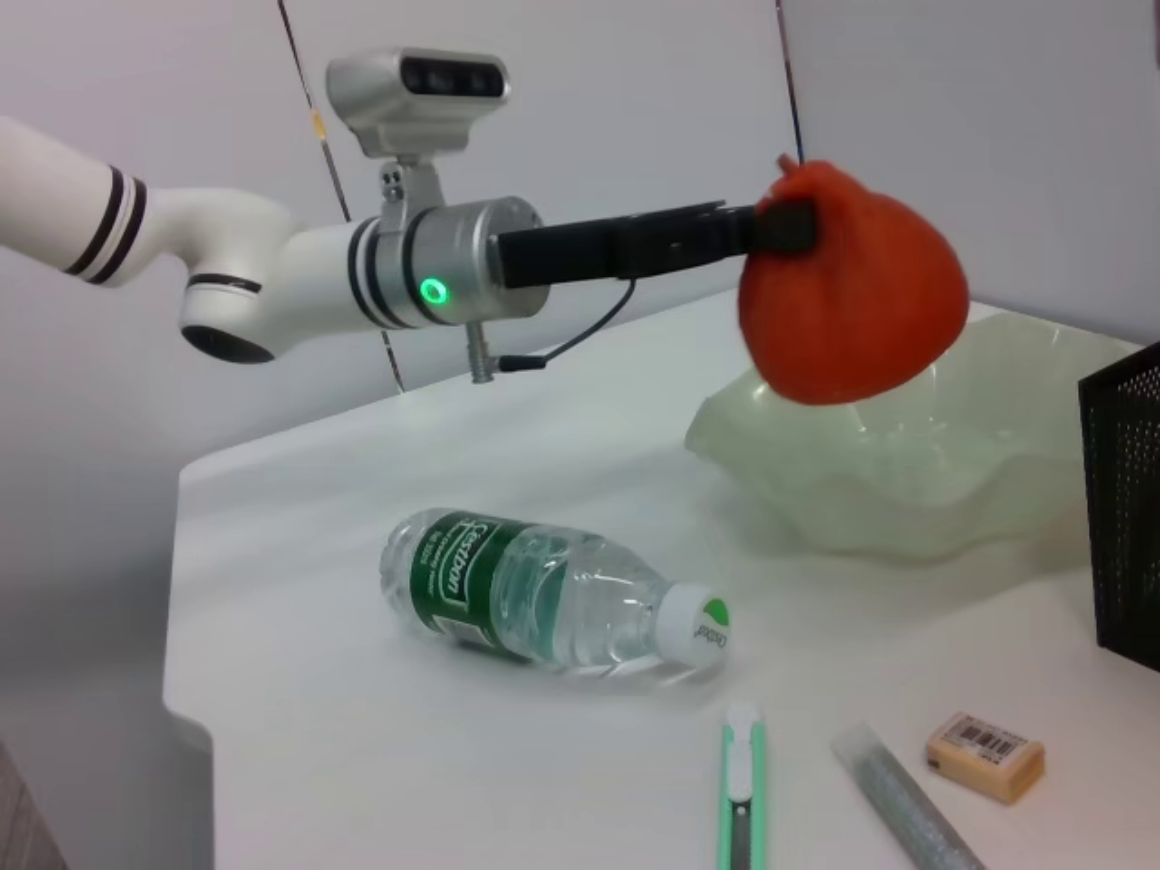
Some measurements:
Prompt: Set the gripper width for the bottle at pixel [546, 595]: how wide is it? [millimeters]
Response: 62 millimeters.

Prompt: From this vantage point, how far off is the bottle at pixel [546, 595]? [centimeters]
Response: 46.8 centimeters.

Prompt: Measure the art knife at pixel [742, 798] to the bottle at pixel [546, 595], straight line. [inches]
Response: 5.1 inches.

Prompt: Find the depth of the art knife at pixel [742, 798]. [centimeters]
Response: 37.3 centimeters.

